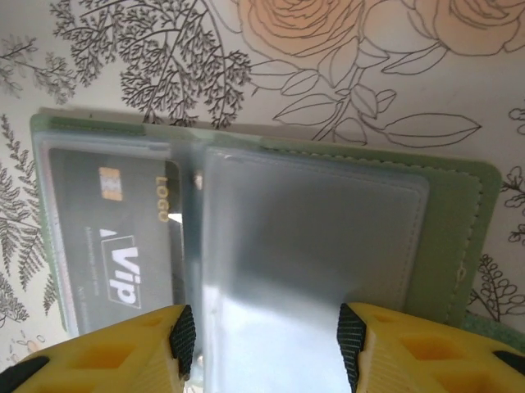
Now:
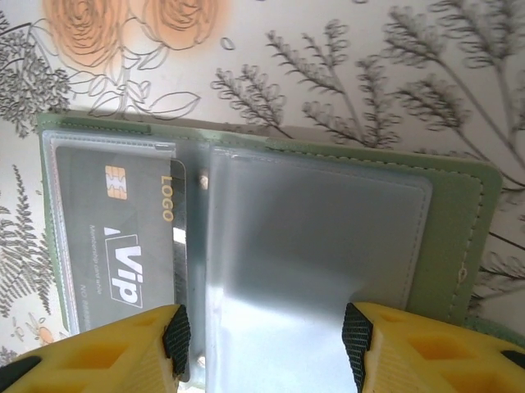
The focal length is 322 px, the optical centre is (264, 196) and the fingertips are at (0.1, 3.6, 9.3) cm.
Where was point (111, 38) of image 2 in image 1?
[343, 20]
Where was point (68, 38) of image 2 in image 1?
[266, 11]
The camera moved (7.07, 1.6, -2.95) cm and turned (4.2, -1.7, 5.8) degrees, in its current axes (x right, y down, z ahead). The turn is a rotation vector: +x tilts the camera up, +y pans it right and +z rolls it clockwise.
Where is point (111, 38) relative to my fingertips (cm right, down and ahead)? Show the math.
In image 1: (343, 20)
Lens distortion: small
Without the rotation = (343, 20) rotated by (-4.2, 1.7, -5.8) degrees = (334, 41)
Disparity in x = 334 - 111 = 223 px
Pixels from centre = 334 - 264 = 70 px
Depth = (focal length * move right - pixels from centre * move ahead) / disparity = (322 * 7.07 - 70 * (-2.95)) / 223 = (2276.54 - (-206.5)) / 223 = 2483.04 / 223 = 11.1 cm
Right of the camera = (x - centre x) * depth / focal length = (111 - 264) * 11.1 / 322 = -5.3 cm
Down from the camera = (y - centre y) * depth / focal length = (38 - 196) * 11.1 / 322 = -5.4 cm
From the fingertips = (right, down, depth) - fingertips = (-5.3, -5.4, 11.1) - (0.1, 3.6, 9.3) = (-5.4, -9.0, 1.8) cm
If I closed now, would that point be between the fingertips? no
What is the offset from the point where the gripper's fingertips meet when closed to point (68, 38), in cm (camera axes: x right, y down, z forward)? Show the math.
In image 1: (266, 11)
Lens distortion: small
Without the rotation = (266, 11) rotated by (-4.2, 1.7, -5.8) degrees = (258, 41)
Disparity in x = 258 - 68 = 190 px
Pixels from centre = 258 - 264 = -6 px
Depth = (focal length * move right - pixels from centre * move ahead) / disparity = (322 * 7.07 - (-6) * (-2.95)) / 190 = (2276.54 - 17.7) / 190 = 2258.84 / 190 = 11.9 cm
Right of the camera ≈ -7.4 cm
Down from the camera ≈ -6.0 cm
From the fingertips = (right, down, depth) - fingertips = (-7.4, -6.0, 11.9) - (0.1, 3.6, 9.3) = (-7.5, -9.6, 2.6) cm
If I closed now, would that point be between the fingertips? no
